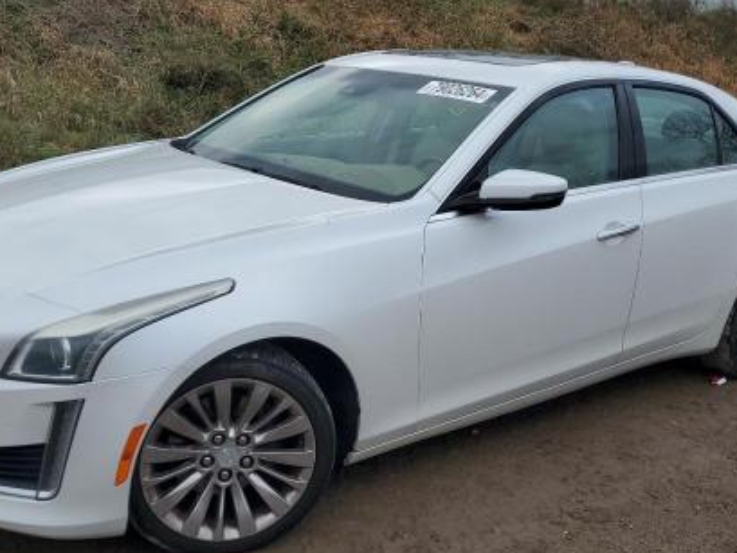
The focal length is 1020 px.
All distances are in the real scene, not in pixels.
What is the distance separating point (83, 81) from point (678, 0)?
560 inches

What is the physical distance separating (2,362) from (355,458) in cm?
130

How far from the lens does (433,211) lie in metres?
3.72

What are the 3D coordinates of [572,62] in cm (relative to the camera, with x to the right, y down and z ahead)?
(93, -97, 471)

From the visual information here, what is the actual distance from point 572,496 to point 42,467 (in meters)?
2.04

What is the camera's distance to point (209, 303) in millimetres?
3094

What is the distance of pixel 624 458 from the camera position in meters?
4.34

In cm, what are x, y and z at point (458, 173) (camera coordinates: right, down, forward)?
(33, -38, 383)

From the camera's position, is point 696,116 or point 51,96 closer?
point 696,116

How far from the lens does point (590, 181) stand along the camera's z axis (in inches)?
171

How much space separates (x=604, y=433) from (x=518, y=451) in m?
0.50

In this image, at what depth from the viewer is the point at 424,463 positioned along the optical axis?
162 inches

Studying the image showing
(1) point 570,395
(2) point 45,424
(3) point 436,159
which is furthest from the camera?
(1) point 570,395

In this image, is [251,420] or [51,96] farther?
[51,96]

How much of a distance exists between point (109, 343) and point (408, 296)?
110 cm

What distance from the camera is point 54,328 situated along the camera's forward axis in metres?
2.91

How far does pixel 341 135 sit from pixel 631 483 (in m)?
1.85

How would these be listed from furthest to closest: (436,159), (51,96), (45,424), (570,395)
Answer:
(51,96)
(570,395)
(436,159)
(45,424)

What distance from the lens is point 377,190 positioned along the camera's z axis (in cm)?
382

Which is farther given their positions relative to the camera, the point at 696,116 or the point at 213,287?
the point at 696,116

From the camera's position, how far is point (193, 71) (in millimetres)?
11609

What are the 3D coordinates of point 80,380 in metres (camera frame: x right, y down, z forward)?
(-0.81, 0.30, 2.88)

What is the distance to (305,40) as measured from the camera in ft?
46.8
